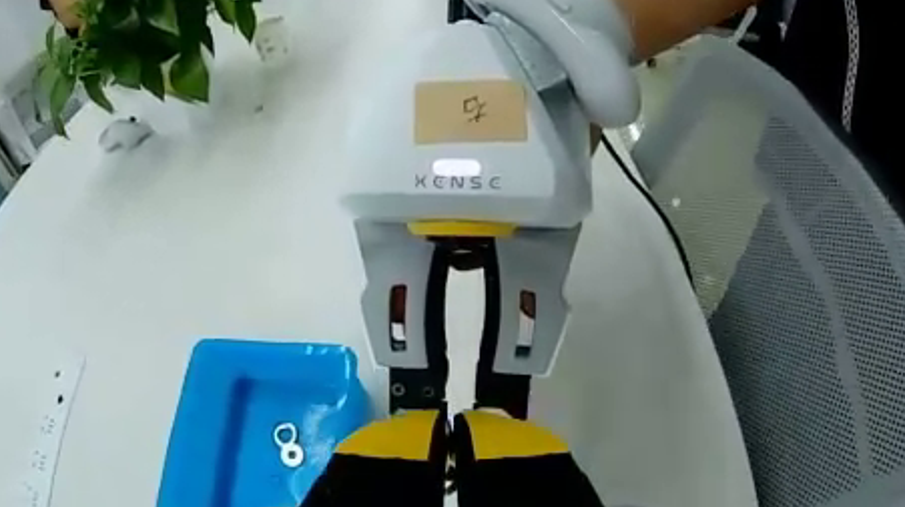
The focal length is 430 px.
The real-world length of the tan label comes to approximately 2.5 cm.
The distance separating the tan label @ <450, 109> and the blue container @ <227, 473> is roughly 28.8 cm.
The picture puts the blue container at a depth of 22.8 cm.
The distance between the lens and the tan label is 9.5 cm.
